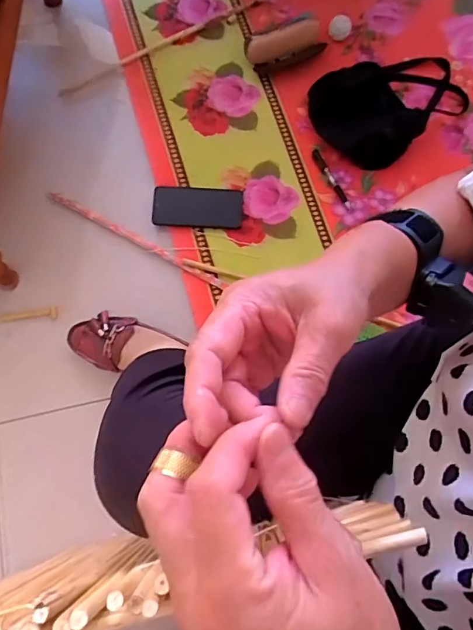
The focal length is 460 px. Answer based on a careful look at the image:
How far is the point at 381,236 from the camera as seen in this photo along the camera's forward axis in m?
0.303

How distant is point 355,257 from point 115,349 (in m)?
0.531

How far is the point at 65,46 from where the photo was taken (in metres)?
1.031

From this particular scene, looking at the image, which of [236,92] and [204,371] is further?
[236,92]

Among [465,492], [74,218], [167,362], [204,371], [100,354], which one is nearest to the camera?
[204,371]

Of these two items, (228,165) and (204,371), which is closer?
(204,371)

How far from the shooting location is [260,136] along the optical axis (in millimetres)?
849

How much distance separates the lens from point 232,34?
86.3cm

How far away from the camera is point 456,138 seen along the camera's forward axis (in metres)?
0.862

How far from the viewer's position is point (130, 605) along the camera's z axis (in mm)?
254

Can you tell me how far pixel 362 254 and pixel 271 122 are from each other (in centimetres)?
64.2

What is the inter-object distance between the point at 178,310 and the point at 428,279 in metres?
0.545

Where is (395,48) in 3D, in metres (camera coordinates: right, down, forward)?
(0.309, -0.519, 0.878)

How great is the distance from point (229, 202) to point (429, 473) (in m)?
0.599

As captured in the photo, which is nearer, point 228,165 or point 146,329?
point 146,329

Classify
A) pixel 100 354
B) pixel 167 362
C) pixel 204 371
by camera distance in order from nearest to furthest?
pixel 204 371, pixel 167 362, pixel 100 354

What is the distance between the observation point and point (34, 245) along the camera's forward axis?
811 millimetres

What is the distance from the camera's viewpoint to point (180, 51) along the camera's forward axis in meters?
0.858

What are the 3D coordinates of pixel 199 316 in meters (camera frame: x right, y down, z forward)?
(-0.064, 0.003, 0.807)

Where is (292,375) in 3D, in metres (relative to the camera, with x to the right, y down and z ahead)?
(0.026, 0.028, 0.217)

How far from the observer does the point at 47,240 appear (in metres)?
0.810

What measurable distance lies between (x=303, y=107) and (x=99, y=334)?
0.561m

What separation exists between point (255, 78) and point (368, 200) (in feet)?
1.031
